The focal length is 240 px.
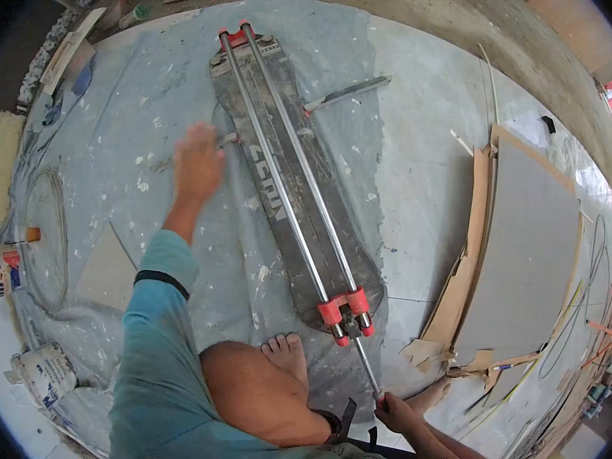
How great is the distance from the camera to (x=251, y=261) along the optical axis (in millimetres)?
477

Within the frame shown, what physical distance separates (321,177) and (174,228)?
0.295 meters

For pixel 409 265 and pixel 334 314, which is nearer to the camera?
pixel 334 314

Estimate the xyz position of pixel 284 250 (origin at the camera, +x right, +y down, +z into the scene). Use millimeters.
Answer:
(-44, 43, 483)

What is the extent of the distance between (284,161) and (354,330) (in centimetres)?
36.2

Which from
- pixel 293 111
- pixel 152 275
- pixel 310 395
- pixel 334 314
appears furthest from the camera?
pixel 310 395

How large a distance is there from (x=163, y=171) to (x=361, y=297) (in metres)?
0.534

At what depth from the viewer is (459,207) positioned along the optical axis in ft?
1.623

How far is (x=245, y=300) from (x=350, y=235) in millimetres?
275

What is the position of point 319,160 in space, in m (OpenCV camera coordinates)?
(0.027, -0.139, 0.462)

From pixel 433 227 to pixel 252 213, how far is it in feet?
1.364

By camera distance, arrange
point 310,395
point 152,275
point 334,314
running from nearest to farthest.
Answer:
1. point 152,275
2. point 334,314
3. point 310,395

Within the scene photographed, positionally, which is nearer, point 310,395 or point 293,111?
point 293,111

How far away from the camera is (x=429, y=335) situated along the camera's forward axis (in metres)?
0.492

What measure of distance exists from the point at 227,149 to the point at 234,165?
41 millimetres

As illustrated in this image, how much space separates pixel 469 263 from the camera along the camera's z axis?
0.479 m

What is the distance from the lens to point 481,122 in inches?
18.64

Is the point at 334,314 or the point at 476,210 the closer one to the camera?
the point at 334,314

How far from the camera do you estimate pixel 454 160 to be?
0.485m

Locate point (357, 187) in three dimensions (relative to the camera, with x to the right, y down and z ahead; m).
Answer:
(0.111, -0.090, 0.495)

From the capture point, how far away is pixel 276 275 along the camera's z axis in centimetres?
50.0

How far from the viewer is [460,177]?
49.1 cm

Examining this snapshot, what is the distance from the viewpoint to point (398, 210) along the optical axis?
1.628ft
